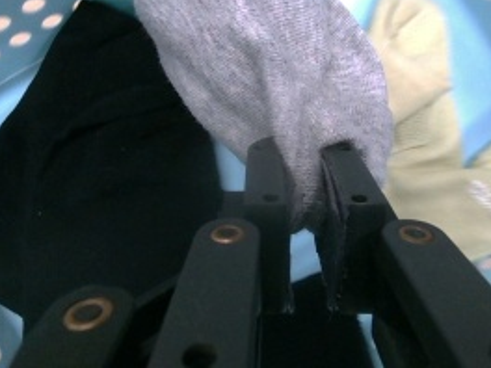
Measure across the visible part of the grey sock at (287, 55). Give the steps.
Physical span: about 6.5 cm
Opposite edges: (205, 127), (343, 7)
Span in pixels = sqrt((343 - 205)^2 + (127 - 7)^2) = 183 px
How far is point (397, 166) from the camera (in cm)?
19.8
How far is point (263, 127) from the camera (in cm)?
12.5
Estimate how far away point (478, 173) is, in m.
0.185
